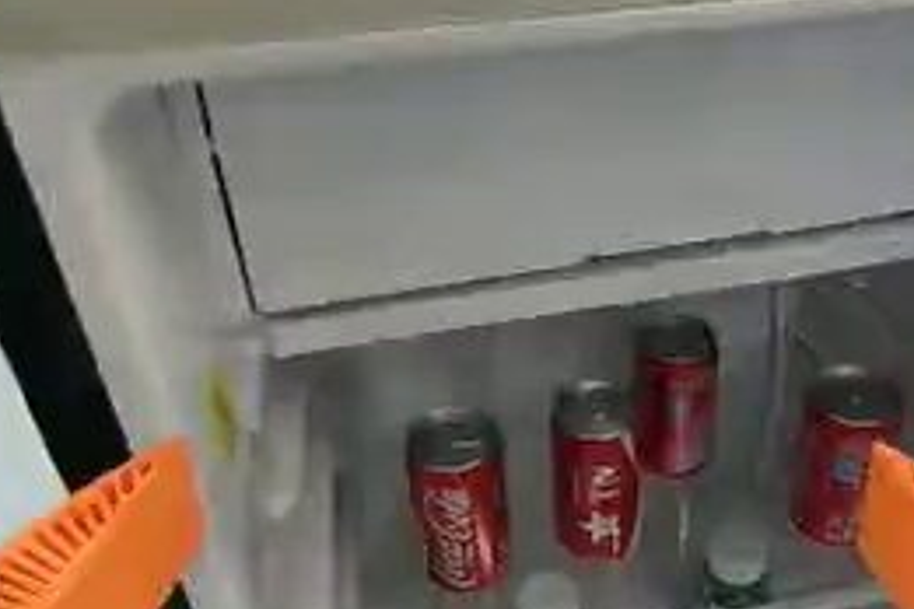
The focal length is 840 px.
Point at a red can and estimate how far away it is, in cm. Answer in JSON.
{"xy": [597, 474], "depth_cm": 49.2}
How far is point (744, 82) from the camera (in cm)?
30.8
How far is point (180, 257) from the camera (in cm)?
25.9
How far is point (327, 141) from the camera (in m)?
0.283
